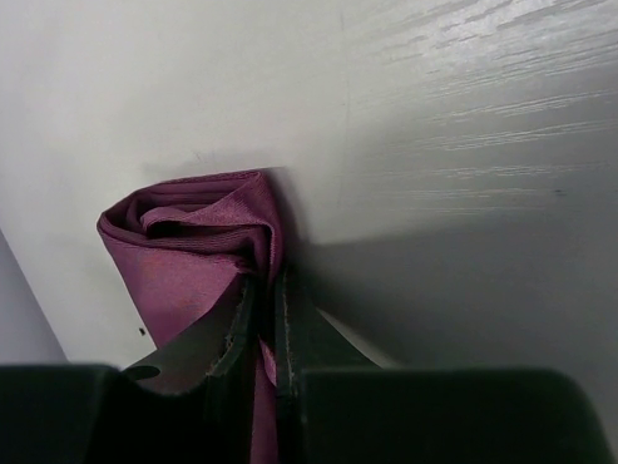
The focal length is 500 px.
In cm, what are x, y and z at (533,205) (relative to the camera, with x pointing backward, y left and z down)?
(-8.7, -3.9, -0.5)

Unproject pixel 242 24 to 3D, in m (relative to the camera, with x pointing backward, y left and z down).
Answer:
(-0.119, 0.016, -0.051)

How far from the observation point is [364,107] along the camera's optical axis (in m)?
0.104

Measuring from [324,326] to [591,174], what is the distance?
0.174 ft

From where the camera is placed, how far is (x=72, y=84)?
0.211 meters

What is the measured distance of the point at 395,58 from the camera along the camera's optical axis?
0.307ft

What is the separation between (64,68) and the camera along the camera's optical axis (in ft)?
0.687

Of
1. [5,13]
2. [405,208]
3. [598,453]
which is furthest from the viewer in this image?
[5,13]

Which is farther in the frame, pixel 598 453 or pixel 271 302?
pixel 271 302

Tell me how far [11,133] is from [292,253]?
27.2cm

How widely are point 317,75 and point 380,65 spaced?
0.057ft

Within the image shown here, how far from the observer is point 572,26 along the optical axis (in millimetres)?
71

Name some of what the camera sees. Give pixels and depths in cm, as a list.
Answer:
- napkin (191, 243): 15.1 cm

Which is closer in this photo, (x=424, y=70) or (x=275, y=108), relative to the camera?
(x=424, y=70)

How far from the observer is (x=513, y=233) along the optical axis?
9.2 cm

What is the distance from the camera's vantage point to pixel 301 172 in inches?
5.01

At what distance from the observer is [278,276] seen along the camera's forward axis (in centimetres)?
13.6

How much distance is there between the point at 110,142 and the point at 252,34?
0.375ft
